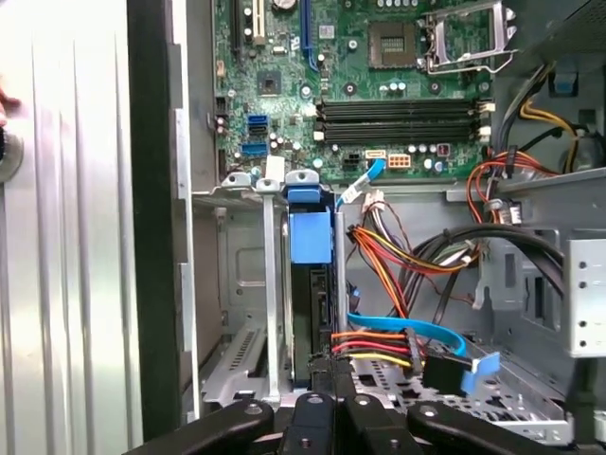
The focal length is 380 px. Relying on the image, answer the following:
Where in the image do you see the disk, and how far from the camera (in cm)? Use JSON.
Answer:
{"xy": [310, 275], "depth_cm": 20.3}

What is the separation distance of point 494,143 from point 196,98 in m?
0.262

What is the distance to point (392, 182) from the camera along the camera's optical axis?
1.131ft

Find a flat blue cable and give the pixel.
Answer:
(417, 332)

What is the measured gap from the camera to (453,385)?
0.454 ft

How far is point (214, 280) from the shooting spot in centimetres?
33.5

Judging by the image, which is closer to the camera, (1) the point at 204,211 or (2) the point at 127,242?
(1) the point at 204,211

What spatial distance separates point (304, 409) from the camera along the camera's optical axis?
0.110 metres

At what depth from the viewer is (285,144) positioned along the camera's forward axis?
0.337 m

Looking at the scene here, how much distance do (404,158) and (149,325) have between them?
247mm

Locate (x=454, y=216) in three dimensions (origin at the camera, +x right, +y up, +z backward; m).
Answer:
(0.142, 0.014, -0.349)

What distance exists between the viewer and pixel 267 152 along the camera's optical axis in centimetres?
33.7

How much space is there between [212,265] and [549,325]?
305mm

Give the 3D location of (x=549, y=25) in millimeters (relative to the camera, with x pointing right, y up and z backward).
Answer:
(177, 148, -266)

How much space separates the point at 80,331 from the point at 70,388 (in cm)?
5.8

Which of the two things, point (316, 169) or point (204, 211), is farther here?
point (316, 169)

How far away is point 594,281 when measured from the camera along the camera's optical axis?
0.627ft

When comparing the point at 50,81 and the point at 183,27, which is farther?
the point at 50,81

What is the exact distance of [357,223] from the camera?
351 mm
